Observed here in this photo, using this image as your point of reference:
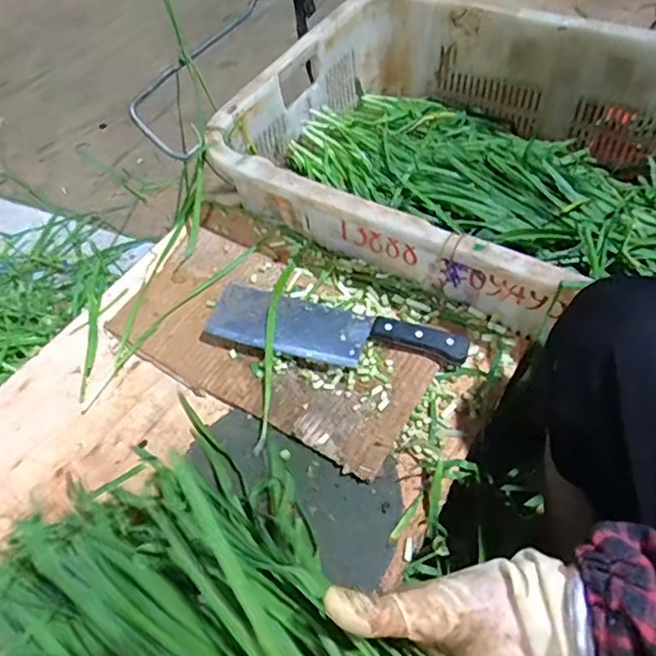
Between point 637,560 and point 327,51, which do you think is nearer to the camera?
point 637,560

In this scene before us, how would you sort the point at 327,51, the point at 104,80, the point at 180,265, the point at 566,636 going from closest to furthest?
the point at 566,636
the point at 180,265
the point at 327,51
the point at 104,80

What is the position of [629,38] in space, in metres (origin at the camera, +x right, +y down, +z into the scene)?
(0.373, -0.359, 0.678)

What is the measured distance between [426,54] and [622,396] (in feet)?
2.208

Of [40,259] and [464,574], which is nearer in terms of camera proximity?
[464,574]

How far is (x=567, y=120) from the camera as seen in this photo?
811 mm

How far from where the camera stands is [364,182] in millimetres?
706

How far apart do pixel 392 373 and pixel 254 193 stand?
0.940 ft

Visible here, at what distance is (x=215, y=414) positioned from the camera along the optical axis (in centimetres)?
55.0

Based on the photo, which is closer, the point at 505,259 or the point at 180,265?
the point at 505,259

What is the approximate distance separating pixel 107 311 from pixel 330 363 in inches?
10.90

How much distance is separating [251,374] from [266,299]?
0.088 metres

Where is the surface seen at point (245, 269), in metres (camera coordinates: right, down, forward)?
(-0.096, -0.069, 0.643)

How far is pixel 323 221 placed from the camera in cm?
62.6

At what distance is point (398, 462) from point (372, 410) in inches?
2.17

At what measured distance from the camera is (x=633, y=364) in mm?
368

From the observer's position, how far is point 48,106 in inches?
50.17

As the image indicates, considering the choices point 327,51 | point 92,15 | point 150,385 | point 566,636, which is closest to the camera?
point 566,636

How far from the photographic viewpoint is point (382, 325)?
1.838 feet

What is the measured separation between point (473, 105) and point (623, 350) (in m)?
0.625

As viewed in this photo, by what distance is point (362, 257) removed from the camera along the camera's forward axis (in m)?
0.640

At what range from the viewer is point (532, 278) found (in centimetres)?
49.8

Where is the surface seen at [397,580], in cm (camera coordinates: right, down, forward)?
(5.7, 20.9, 45.3)
